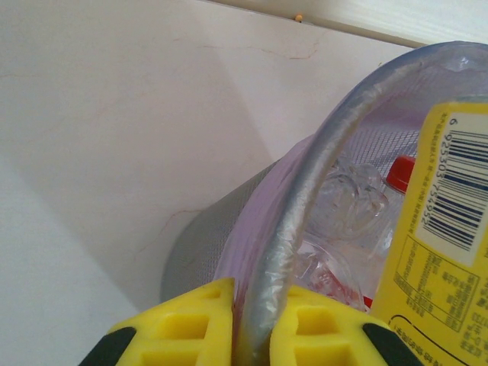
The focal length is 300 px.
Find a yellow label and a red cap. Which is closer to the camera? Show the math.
Yellow label: pixel (436, 217), depth ≈ 13.7 cm
Red cap: pixel (400, 171), depth ≈ 18.7 cm
Compare the depths: 13.7 < 18.7
Answer: yellow label
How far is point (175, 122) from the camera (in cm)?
36.2
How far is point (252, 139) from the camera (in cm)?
39.8
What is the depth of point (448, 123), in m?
0.13
